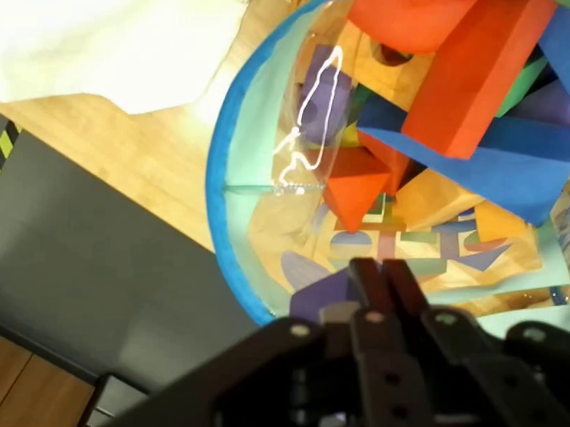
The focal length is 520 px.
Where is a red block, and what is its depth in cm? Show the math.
Location: (484, 51)
Edge pixels: (443, 43), (512, 83)
Apparent span = √((512 - 443)² + (83 - 43)²) = 80 px
Physical span ≈ 4.8 cm
Distance = focal length · physical span / apparent span = 520 · 4.8 / 80 = 31.2 cm
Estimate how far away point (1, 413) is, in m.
2.26
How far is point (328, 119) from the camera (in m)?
0.41
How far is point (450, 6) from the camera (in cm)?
28.6
